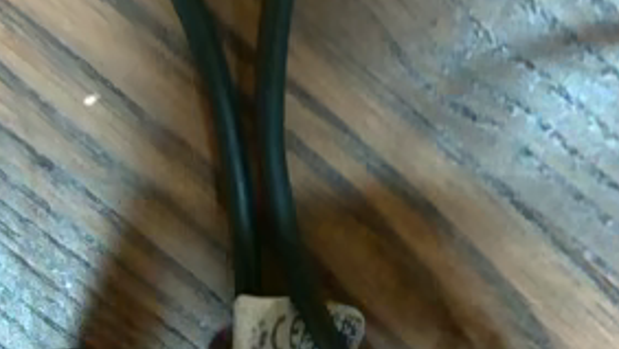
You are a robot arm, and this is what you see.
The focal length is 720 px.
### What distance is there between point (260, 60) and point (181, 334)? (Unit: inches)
1.5 in

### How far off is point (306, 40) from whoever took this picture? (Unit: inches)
3.3 in

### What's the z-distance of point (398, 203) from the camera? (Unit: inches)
3.6 in

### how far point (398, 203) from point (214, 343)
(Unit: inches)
1.2 in

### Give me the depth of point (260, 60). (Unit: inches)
3.3 in

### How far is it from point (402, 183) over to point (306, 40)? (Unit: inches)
0.9 in

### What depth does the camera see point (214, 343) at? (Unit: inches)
3.8 in

